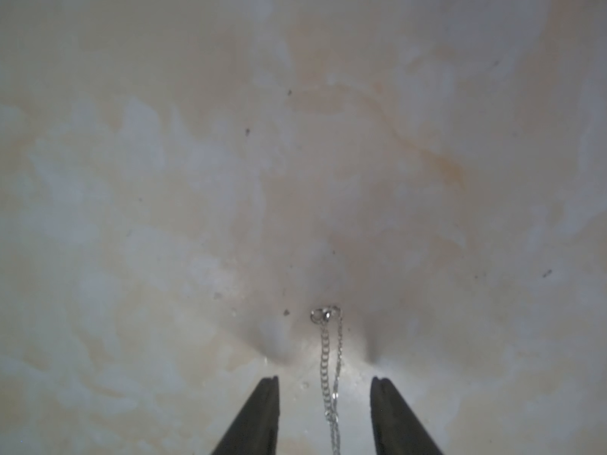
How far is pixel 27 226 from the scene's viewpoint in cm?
9.9

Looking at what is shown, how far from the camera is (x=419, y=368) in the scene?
97mm

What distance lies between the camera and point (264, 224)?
0.09 metres

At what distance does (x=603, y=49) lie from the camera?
71 millimetres

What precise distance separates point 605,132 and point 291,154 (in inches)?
3.83

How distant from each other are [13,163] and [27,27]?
40 mm

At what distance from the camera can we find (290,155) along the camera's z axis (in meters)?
0.09

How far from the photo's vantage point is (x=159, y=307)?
0.334ft

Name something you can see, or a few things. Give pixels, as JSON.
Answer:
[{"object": "doubled chain", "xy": [328, 355]}]

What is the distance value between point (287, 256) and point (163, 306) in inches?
2.10

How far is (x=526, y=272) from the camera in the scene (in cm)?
8.6

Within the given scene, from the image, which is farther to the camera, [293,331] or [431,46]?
[293,331]

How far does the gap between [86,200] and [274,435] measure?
0.332ft

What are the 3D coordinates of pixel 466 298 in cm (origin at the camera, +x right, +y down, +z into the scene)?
(6.0, 2.5, 9.0)

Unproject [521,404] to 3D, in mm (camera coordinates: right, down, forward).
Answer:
(90, 68, 97)

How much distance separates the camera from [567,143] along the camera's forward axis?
7.7 centimetres

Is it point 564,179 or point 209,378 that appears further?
point 209,378
